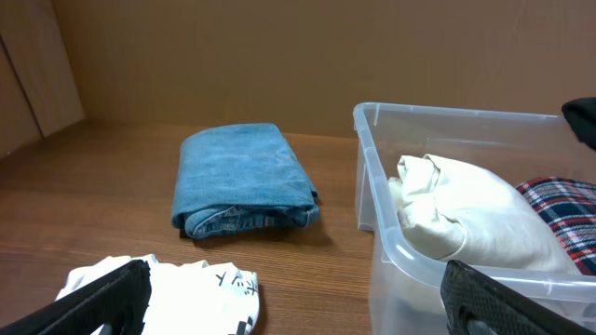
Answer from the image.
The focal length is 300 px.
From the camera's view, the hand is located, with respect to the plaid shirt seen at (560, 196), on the left.
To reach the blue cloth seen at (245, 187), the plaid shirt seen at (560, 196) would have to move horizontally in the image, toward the left.
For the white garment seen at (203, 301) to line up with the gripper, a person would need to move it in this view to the right.
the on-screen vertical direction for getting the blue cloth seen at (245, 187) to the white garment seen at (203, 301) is down
